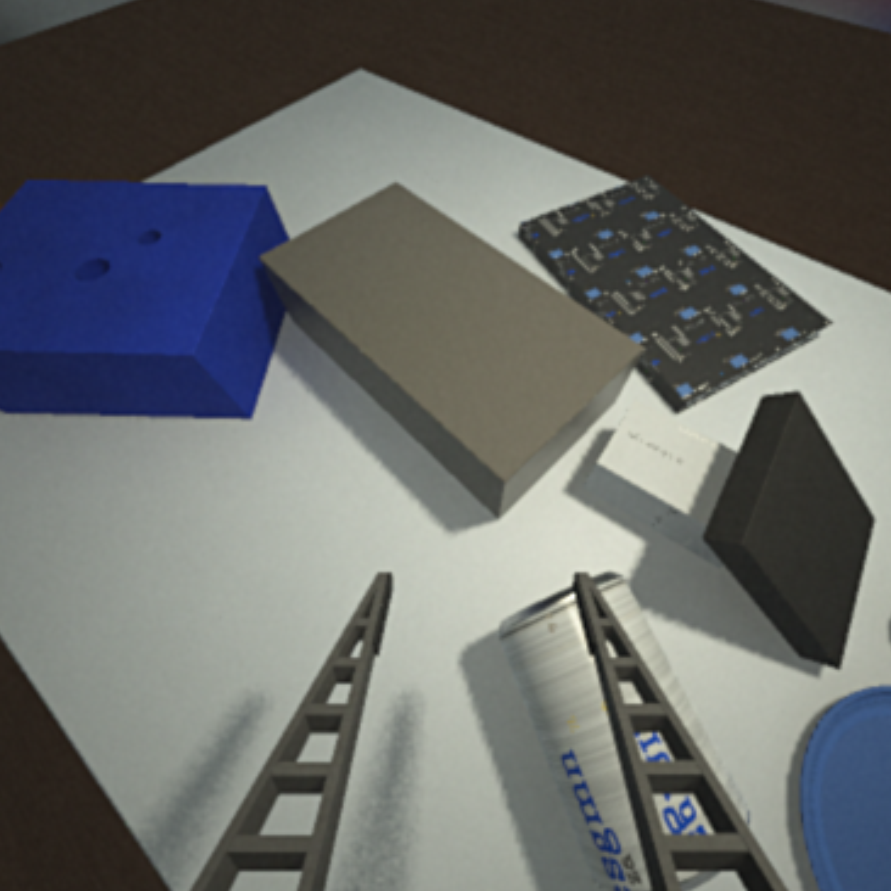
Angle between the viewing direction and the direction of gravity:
26°
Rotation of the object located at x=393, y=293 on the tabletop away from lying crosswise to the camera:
47°
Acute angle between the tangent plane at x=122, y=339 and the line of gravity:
89°
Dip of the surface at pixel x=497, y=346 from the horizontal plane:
0°
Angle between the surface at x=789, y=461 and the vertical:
53°
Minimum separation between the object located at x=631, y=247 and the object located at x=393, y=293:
4 cm
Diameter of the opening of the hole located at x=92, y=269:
2 cm
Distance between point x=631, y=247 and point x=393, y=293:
24 cm
